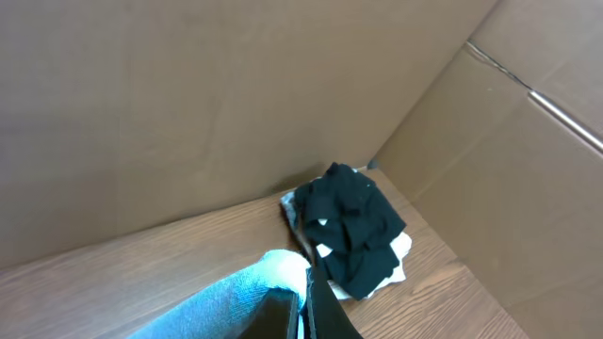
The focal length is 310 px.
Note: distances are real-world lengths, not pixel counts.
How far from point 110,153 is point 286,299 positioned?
42.9cm

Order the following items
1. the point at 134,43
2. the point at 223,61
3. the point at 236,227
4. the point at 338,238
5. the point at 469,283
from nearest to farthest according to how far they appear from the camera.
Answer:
1. the point at 134,43
2. the point at 223,61
3. the point at 338,238
4. the point at 236,227
5. the point at 469,283

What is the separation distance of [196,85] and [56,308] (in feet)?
1.359

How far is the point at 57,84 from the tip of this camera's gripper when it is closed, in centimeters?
33.5

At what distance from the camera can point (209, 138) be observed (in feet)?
1.656

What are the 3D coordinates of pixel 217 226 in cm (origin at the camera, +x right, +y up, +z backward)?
(-19.0, -12.5, -68.0)

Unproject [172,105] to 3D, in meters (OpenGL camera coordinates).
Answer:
(-0.172, 0.085, -0.405)

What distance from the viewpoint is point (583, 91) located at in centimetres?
61.7

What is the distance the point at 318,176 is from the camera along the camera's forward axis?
905mm

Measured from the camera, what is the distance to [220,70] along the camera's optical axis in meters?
0.404

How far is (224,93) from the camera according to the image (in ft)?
1.450

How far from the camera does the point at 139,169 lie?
0.468 m

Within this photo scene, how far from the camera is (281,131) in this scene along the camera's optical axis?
608mm

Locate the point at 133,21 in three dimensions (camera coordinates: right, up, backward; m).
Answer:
(-0.163, 0.143, -0.291)

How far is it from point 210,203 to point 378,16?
49.3 centimetres

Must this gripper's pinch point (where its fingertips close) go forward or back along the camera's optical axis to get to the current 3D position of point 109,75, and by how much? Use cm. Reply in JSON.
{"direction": "forward", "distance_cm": 22.5}

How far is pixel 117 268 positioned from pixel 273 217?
34.2cm

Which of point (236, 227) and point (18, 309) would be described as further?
point (236, 227)

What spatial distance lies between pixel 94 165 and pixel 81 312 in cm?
25.2

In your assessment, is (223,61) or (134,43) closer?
(134,43)

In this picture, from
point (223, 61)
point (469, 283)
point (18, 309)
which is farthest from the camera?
point (469, 283)

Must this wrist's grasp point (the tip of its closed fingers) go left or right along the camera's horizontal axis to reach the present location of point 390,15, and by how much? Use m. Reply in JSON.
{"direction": "right", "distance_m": 0.149}

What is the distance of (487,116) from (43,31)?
2.797 ft

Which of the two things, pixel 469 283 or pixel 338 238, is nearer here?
pixel 338 238

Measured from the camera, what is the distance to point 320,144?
0.753 metres

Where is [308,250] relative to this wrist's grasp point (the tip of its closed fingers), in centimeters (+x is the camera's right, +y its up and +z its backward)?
(1.4, -14.3, -58.2)

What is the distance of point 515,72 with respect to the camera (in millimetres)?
698
